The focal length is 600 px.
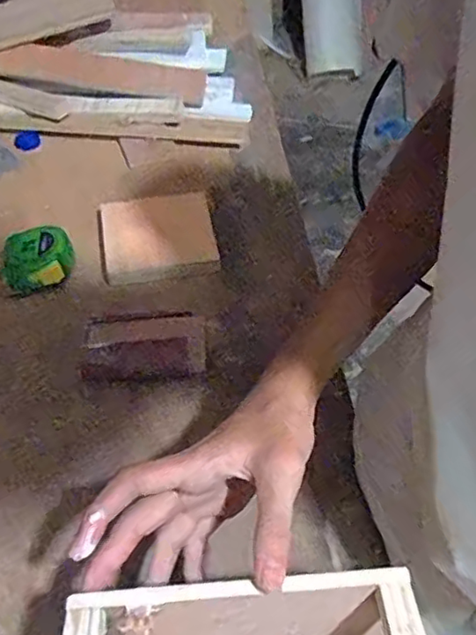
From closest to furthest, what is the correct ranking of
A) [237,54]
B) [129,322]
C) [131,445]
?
[131,445] → [129,322] → [237,54]

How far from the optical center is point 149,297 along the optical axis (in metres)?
0.592

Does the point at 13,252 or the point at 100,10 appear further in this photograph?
the point at 100,10

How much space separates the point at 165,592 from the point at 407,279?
0.265m

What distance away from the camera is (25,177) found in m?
0.768

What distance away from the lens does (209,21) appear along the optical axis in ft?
2.953

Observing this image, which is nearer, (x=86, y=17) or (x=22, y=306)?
(x=22, y=306)

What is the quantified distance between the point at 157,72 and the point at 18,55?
18.1cm

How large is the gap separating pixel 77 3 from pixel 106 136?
0.669 ft

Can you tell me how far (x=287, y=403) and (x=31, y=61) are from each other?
0.663 metres

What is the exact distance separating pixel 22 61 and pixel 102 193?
0.209m

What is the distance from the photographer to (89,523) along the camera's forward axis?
0.325 meters

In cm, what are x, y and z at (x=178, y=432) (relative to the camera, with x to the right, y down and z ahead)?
(-5.2, 10.1, 52.2)

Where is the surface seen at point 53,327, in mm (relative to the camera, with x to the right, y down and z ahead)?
(-175, 9, 575)

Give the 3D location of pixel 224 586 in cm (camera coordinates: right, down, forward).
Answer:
(-0.7, 14.4, 32.0)

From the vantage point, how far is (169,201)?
684 mm

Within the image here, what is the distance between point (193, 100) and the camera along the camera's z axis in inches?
31.82

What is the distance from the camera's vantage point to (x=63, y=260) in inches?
24.07

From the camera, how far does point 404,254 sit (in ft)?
1.419

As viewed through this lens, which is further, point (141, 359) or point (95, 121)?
point (95, 121)

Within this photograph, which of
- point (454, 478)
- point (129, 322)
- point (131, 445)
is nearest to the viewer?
point (454, 478)

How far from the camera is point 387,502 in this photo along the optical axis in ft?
1.366

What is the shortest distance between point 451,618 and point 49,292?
0.456 meters
